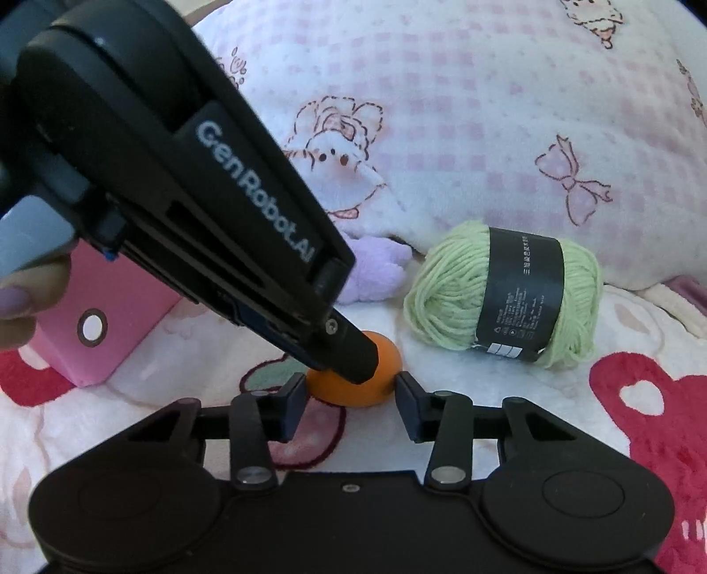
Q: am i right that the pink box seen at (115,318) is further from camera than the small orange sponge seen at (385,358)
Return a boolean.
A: true
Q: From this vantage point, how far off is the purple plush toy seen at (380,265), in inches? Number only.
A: 8.6
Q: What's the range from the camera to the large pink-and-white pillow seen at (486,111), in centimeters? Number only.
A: 22.6
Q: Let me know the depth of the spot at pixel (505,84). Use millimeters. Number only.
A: 216
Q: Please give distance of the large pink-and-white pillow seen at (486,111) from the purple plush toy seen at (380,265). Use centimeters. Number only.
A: 16.7
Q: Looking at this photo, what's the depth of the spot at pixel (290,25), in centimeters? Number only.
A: 25.8
